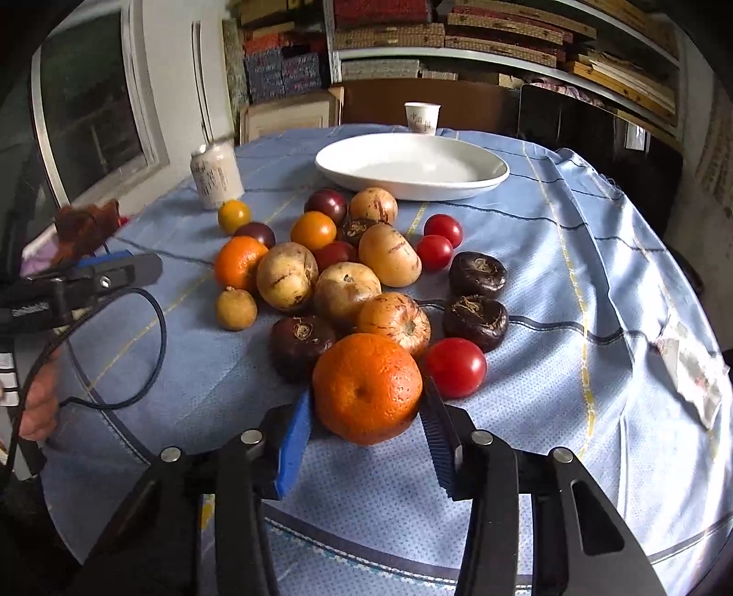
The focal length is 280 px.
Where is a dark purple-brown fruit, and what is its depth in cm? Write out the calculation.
Location: (298, 340)
Edge pixels: (278, 373), (315, 316)
Size in the image = √((315 − 278)² + (373 − 316)²) = 68 px
Real size ≈ 3.8 cm
Depth = focal length × real size / size in the image = 280 × 3.8 / 68 = 15.6 cm
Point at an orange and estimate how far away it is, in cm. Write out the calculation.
Location: (367, 381)
Edge pixels: (312, 377), (418, 401)
Size in the image = √((418 − 312)² + (401 − 377)²) = 109 px
Real size ≈ 4.3 cm
Depth = focal length × real size / size in the image = 280 × 4.3 / 109 = 11.0 cm
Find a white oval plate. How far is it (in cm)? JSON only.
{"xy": [413, 166], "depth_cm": 36.7}
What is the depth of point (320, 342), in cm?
14.5
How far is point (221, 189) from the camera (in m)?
0.31
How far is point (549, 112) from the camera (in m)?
0.79
